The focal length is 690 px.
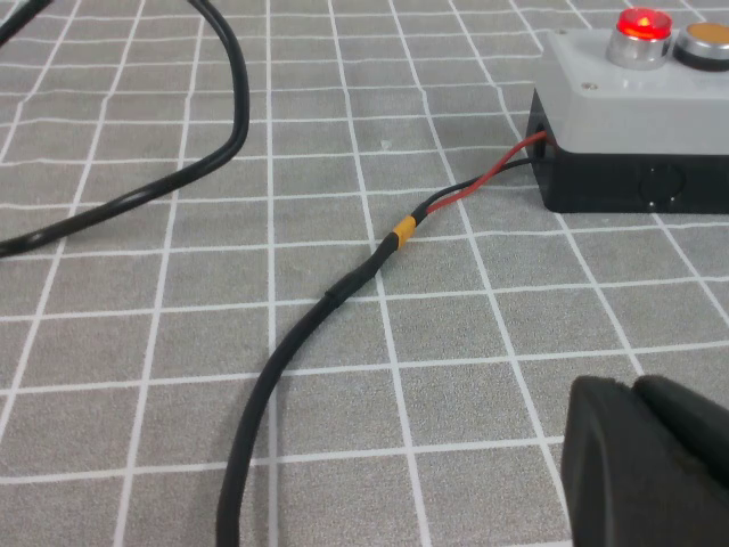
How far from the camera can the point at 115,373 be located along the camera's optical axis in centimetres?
27.4

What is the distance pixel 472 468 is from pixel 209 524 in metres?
0.091

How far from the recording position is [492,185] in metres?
0.369

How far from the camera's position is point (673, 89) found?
0.313 m

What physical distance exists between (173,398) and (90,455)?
3.5 centimetres

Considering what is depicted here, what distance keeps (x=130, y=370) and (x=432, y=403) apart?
4.70 inches

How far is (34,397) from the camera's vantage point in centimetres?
26.5

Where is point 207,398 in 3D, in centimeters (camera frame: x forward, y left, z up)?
(26.5, 5.7, -4.4)

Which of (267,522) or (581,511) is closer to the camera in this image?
(581,511)

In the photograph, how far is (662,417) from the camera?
101 mm

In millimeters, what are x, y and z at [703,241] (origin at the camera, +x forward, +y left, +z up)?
(334, -166, 20)

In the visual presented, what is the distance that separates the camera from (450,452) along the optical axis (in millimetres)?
247

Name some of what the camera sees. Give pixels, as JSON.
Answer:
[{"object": "thin black-and-red wire", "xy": [376, 266]}, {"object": "thick black cable", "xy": [235, 145]}]

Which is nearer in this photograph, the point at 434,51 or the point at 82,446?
the point at 82,446

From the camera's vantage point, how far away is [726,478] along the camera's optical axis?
0.280ft

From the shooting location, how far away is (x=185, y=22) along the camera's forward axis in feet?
1.703

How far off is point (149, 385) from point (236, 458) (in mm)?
54

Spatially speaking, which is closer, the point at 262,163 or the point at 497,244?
the point at 497,244
